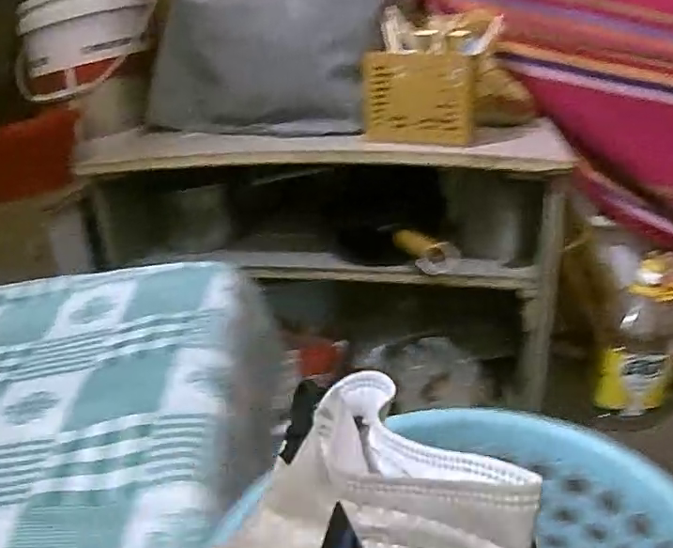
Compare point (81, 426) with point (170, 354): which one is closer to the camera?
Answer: Point (81, 426).
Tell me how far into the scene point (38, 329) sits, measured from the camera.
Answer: About 521 millimetres.
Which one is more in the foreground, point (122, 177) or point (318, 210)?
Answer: Point (122, 177).
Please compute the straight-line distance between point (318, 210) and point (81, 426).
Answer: About 804 millimetres.
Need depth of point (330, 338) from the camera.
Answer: About 1104 millimetres.
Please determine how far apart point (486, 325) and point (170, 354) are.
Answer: About 750 millimetres.
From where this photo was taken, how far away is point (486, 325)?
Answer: About 1066 millimetres.
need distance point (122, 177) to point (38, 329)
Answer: About 490 millimetres.
